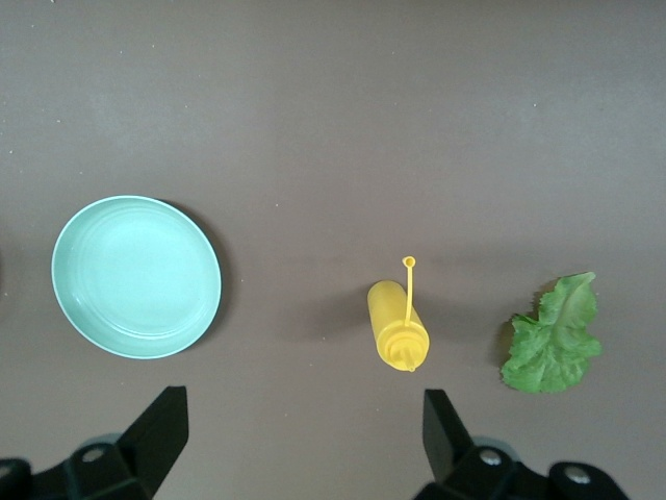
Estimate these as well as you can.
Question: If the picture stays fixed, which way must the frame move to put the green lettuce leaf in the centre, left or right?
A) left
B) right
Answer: B) right

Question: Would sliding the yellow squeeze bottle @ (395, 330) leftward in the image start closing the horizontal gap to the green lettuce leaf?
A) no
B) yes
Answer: A) no

